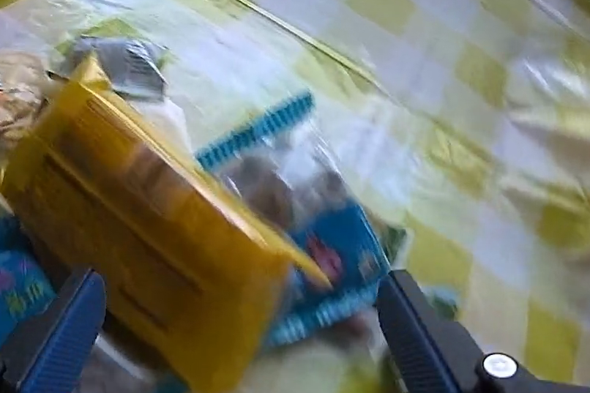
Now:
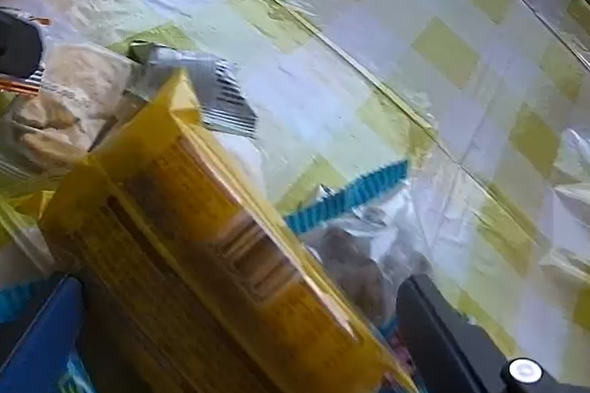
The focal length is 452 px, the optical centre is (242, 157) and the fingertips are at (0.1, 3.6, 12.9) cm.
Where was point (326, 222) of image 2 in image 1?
[240, 152]
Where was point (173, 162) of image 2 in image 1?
[87, 120]
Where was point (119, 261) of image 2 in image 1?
[58, 201]
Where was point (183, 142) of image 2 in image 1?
[92, 104]
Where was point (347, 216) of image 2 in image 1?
[257, 144]
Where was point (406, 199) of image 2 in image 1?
[313, 126]
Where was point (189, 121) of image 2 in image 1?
[98, 89]
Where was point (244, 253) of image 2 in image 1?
[146, 177]
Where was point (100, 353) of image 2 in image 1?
[60, 268]
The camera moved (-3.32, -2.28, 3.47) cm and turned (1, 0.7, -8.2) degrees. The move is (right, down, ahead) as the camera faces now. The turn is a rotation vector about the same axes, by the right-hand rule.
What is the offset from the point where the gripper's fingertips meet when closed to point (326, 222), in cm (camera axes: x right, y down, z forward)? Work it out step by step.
Match in image 1: (240, 152)
Lens distortion: small
Without the rotation = (240, 152) rotated by (-1, -0.7, 8.2) degrees = (235, 159)
Disparity in x = 235 - 326 = -91 px
Pixels from centre = 235 - 242 = -7 px
Depth = (focal length * move right - pixels from centre * move ahead) / disparity = (452 * (-3.32) - (-7) * 3.47) / (-91) = (-1500.64 - (-24.29)) / (-91) = -1476.35 / (-91) = 16.2 cm
Right of the camera = (x - centre x) * depth / focal length = (326 - 242) * 16.2 / 452 = 3.0 cm
Down from the camera = (y - centre y) * depth / focal length = (222 - 157) * 16.2 / 452 = 2.3 cm
Offset = (right, down, depth) - fingertips = (3.0, 2.3, 16.2) - (0.1, 3.6, 12.9) = (2.9, -1.3, 3.3) cm
Would the fingertips close on that exact spot? no
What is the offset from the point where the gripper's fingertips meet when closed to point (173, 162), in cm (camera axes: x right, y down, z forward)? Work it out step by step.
Match in image 1: (87, 120)
Lens distortion: too large to triangulate
Depth ≈ 11.2 cm
Right of the camera = (x - centre x) * depth / focal length = (173 - 242) * 11.2 / 452 = -1.7 cm
Down from the camera = (y - centre y) * depth / focal length = (162 - 157) * 11.2 / 452 = 0.1 cm
Offset = (right, down, depth) - fingertips = (-1.7, 0.1, 11.2) - (0.1, 3.6, 12.9) = (-1.8, -3.5, -1.7) cm
Would the fingertips close on that exact spot? no
